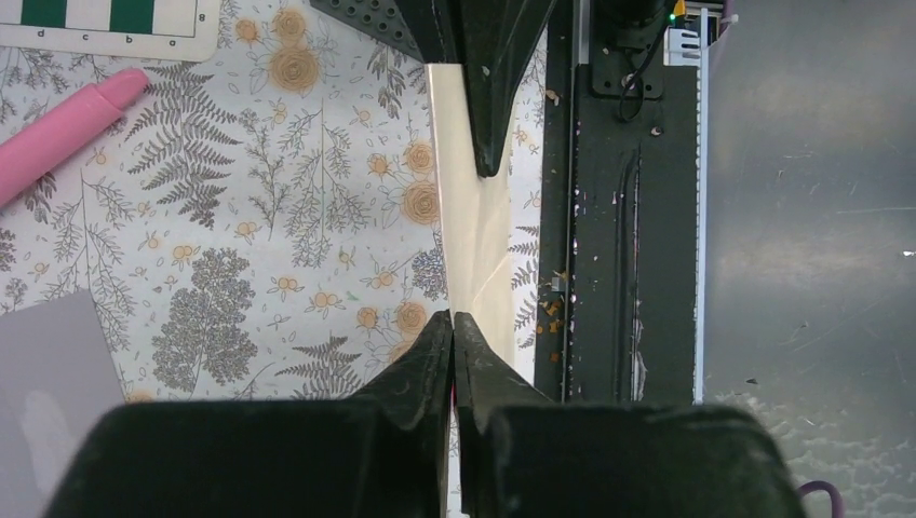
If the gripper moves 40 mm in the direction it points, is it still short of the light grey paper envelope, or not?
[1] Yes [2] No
1
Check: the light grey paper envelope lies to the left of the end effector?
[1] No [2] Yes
2
